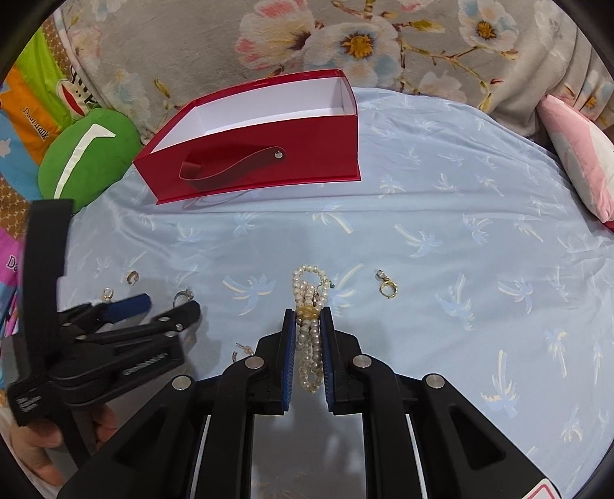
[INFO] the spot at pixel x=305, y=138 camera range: 10 inches.
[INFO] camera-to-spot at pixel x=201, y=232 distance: 10 inches.
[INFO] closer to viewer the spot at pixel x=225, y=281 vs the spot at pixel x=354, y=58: The spot at pixel x=225, y=281.
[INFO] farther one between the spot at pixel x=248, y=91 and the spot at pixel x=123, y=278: The spot at pixel x=248, y=91.
